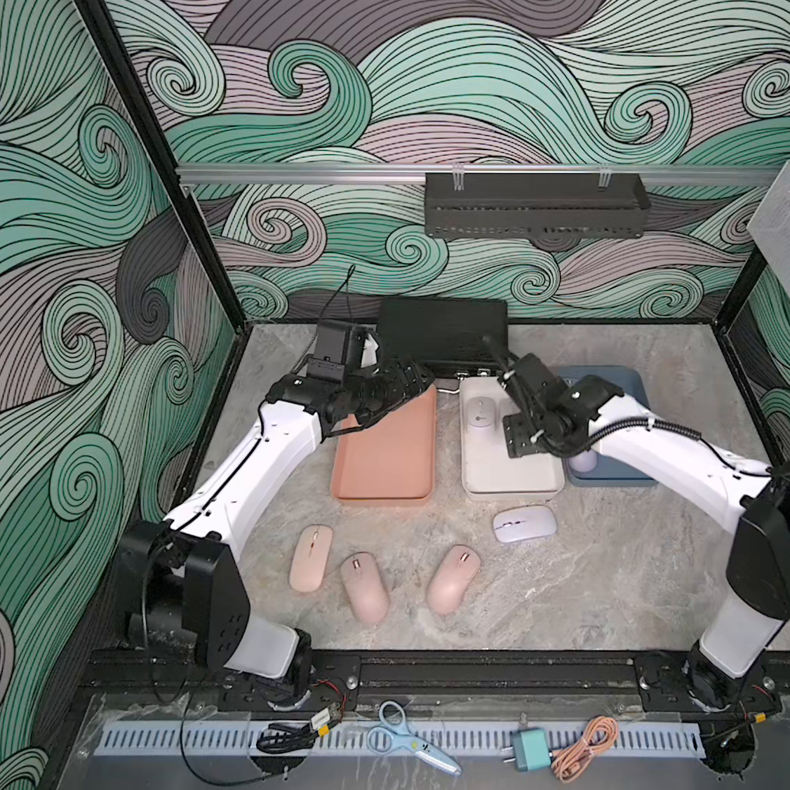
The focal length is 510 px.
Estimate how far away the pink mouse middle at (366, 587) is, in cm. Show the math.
Edge pixels: (353, 550), (379, 624)
Actual size: about 12.0 cm
Size in pixels = sqrt((379 - 353)^2 + (624 - 550)^2) = 78 px
Depth = focal length * actual size / size in pixels = 510 * 12.0 / 78 = 78.5 cm
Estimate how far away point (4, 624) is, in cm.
63.3
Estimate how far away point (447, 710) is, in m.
0.729
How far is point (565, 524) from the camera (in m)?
0.911
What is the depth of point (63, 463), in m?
0.733
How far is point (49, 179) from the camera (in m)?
0.702
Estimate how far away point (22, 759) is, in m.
0.655
